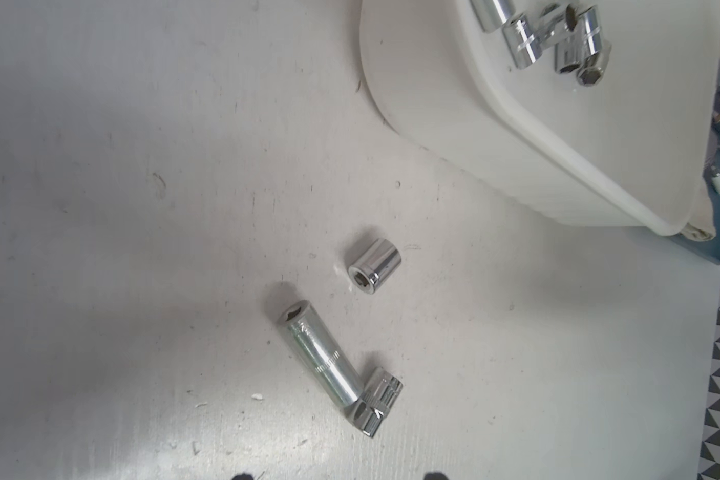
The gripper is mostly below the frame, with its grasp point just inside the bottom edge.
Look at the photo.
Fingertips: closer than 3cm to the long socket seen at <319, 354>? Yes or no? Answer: No
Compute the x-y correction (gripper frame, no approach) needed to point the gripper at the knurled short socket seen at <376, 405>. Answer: Right: 3.0cm and down: 3.9cm
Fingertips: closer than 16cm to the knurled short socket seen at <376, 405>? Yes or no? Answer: Yes
